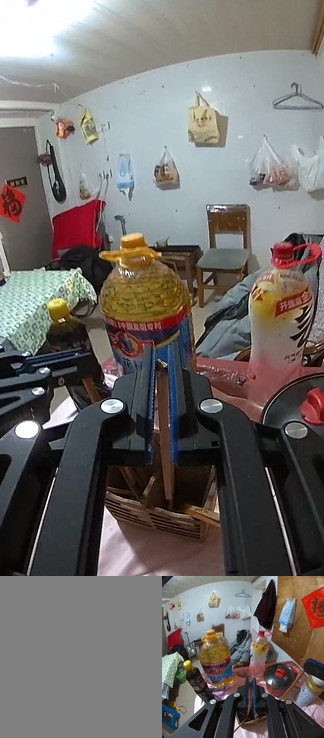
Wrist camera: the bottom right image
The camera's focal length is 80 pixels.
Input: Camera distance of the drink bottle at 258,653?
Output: Approx. 37.8 cm
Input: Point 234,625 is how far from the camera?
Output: Approx. 218.3 cm
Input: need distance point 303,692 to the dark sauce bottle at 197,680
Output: Approx. 52.1 cm
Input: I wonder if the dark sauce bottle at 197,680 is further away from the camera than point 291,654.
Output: No
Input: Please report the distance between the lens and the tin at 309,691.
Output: Approx. 24.2 cm
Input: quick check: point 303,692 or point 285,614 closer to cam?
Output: Point 303,692
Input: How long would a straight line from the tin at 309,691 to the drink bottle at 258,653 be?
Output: Approx. 33.8 cm
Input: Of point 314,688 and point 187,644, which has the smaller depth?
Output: Point 314,688
